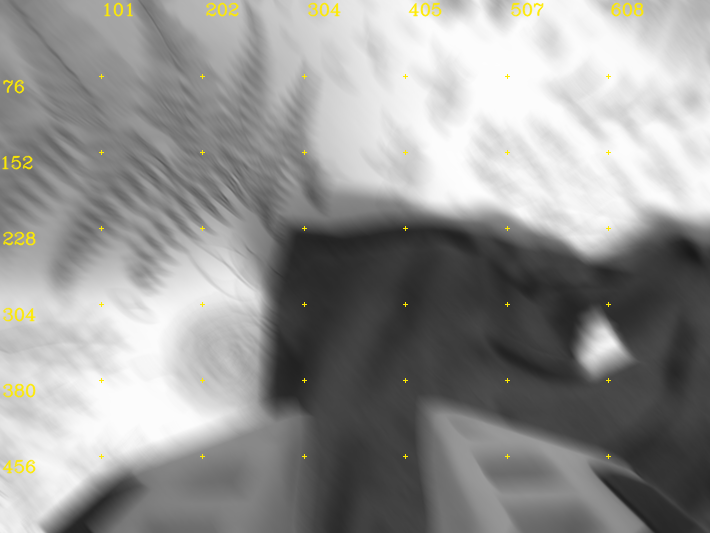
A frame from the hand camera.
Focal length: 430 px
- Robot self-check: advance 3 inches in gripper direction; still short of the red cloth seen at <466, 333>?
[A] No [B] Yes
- A
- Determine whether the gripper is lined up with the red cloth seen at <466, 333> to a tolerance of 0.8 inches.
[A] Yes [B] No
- B
